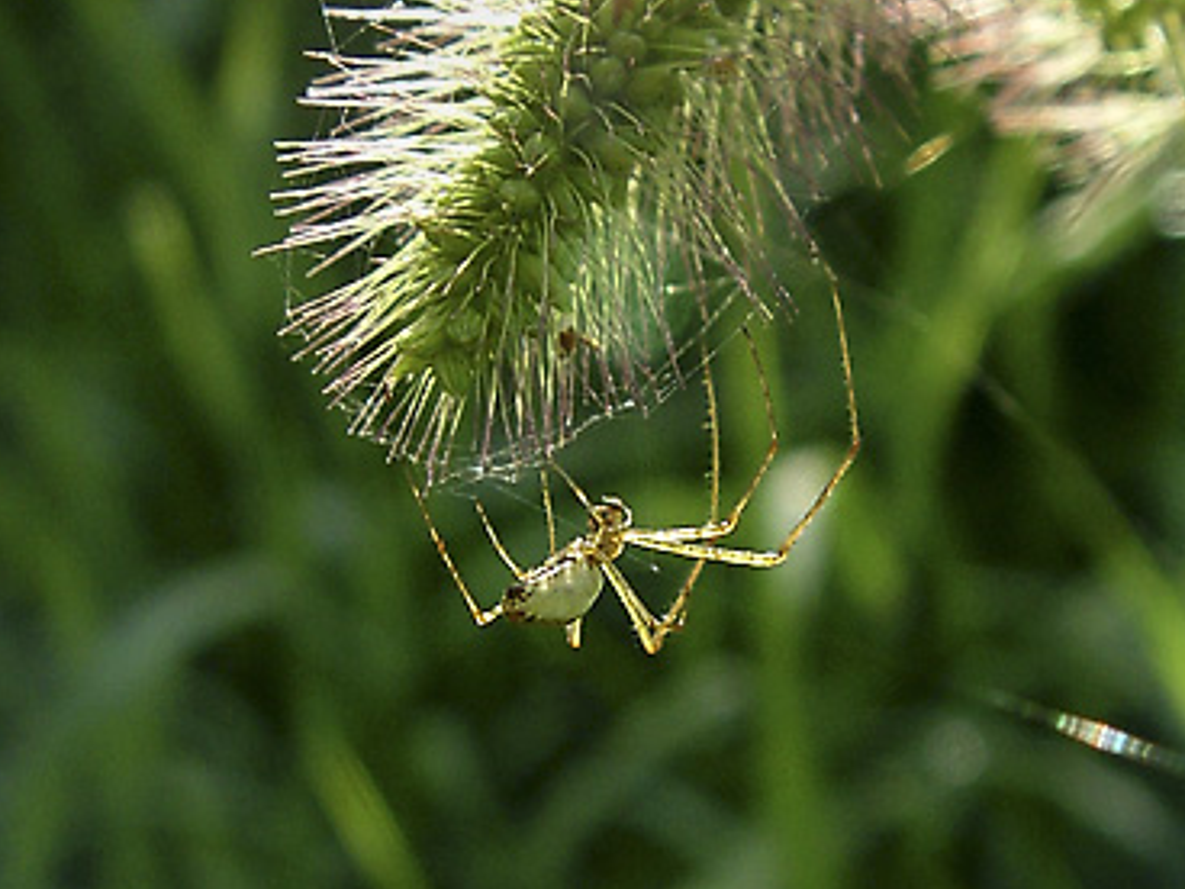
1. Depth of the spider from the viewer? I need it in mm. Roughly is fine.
~166 mm
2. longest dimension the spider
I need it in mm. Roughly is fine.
~21 mm
